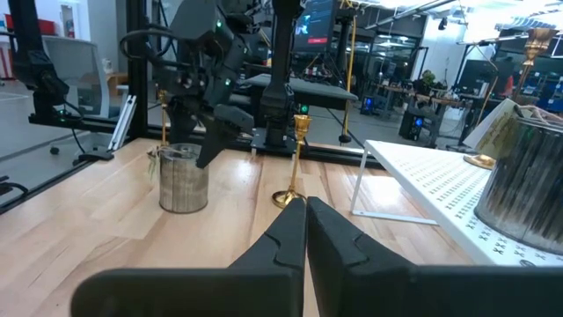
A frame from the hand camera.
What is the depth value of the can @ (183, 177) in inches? I'd estimate 16.7 in.
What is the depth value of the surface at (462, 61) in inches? I'd estimate 165.5 in.
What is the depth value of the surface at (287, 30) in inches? I'd estimate 25.8 in.
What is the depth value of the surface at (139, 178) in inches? I'd estimate 21.1 in.
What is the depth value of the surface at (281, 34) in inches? I'd estimate 26.0 in.
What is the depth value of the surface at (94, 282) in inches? I'd estimate 1.4 in.
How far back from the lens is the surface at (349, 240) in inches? 2.8 in, roughly.
